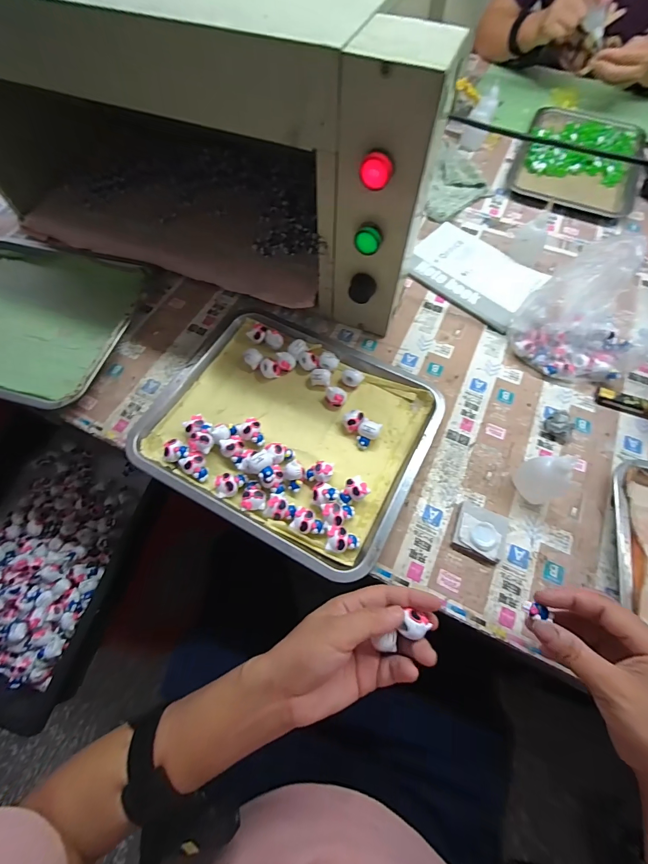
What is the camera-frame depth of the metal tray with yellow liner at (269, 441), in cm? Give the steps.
Opposite edges: (172, 381), (399, 512)
Actual size across the view ≈ 31.5 cm
Size in pixels = √((399 - 172)² + (512 - 381)²) = 262 px
Focal length ≈ 360 px
Distance from the camera = focal length × actual size / size in pixels = 360 × 31.5 / 262 = 43.3 cm
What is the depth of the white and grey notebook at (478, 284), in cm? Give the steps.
Opposite edges: (419, 241), (522, 303)
Actual size across the view ≈ 18.4 cm
Size in pixels = √((522 - 419)² + (303 - 241)²) = 120 px
Distance from the camera = focal length × actual size / size in pixels = 360 × 18.4 / 120 = 55.2 cm
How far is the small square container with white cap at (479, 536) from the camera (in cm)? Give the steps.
Opposite edges: (455, 524), (505, 545)
Actual size across the view ≈ 5.8 cm
Size in pixels = √((505 - 455)² + (545 - 524)²) = 54 px
Distance from the camera = focal length × actual size / size in pixels = 360 × 5.8 / 54 = 38.7 cm
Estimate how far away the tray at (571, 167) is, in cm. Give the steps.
Opposite edges: (518, 151), (639, 181)
Actual size across the view ≈ 23.4 cm
Size in pixels = √((639 - 518)² + (181 - 151)²) = 125 px
Distance from the camera = focal length × actual size / size in pixels = 360 × 23.4 / 125 = 67.4 cm
